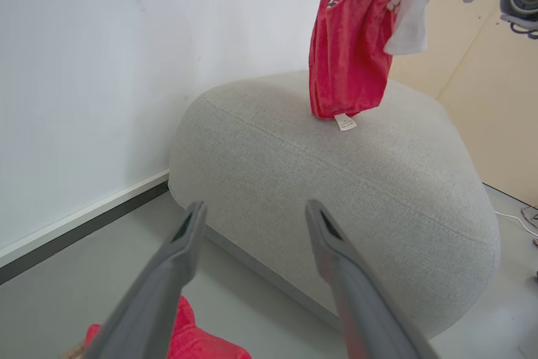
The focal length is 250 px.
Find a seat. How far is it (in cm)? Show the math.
Position in the image: (330, 187)
Edges: (208, 90), (486, 285)
Size in pixels = √((486 - 208)² + (285 - 90)²) = 340 px
Actual size ≈ 51.3 cm
Depth = focal length × actual size / size in pixels = 250 × 51.3 / 340 = 37.7 cm
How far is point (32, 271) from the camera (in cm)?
43.9
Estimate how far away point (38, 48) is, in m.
0.301
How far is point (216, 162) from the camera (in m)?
0.417
